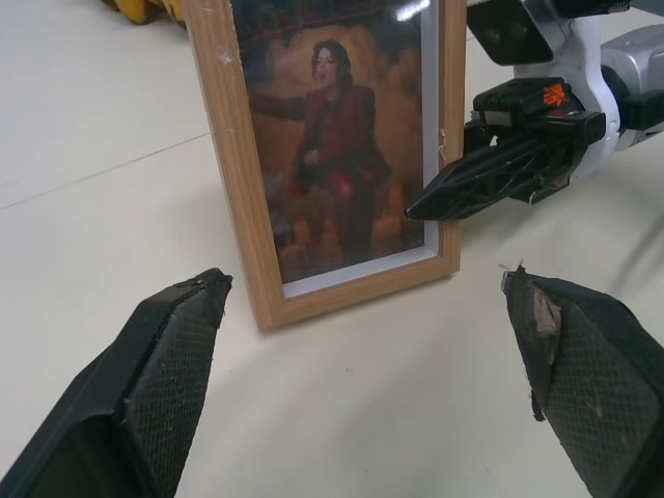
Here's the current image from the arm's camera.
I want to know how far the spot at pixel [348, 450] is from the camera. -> Around 168 mm.
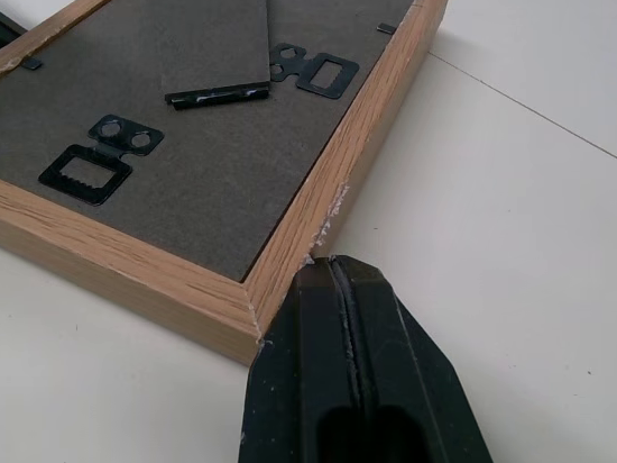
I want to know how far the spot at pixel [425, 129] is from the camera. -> Around 158 mm.
